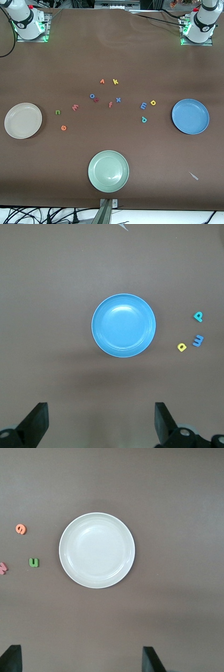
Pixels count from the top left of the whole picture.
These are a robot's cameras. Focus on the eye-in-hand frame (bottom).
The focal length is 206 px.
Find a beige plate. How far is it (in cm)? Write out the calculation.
Pixel: (97, 550)
Endpoints: (59, 550), (135, 550)
Size in pixels = 135 - 59 = 76 px
Real size ≈ 20.0 cm
Depth = focal length * real size / size in pixels = 206 * 20.0 / 76 = 54.2 cm
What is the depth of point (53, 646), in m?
0.63
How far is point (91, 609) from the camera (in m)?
0.60
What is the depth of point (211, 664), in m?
0.61
